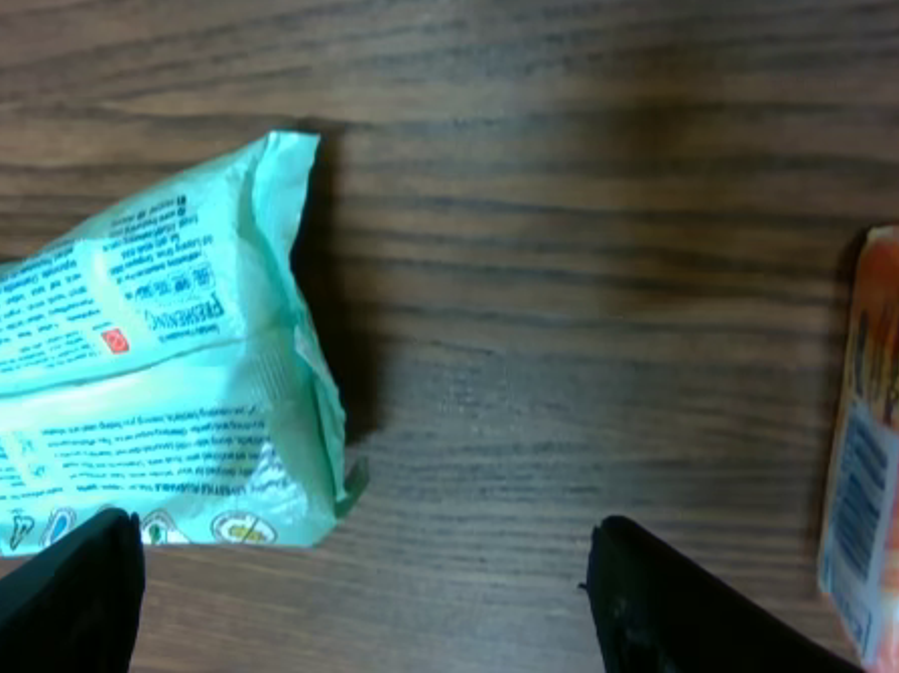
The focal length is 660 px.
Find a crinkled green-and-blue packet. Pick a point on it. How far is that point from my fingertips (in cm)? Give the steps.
Where the fingertips would meet: at (370, 547), depth ≈ 9.5 cm
Crinkled green-and-blue packet: at (105, 369), depth ≈ 12.8 cm
Forward = object depth − fingertip depth = 12.8 − 9.5 = 3.3 cm
Right of the fingertips ≈ -5.2 cm
Down from the fingertips ≈ -2.3 cm
Straight-line distance = √(forward² + right² + down²) = √(3.3² + (-5.2)² + (-2.3)²) = 6.6 cm
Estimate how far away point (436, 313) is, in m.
0.131
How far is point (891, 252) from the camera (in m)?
0.098
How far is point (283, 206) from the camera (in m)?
0.111
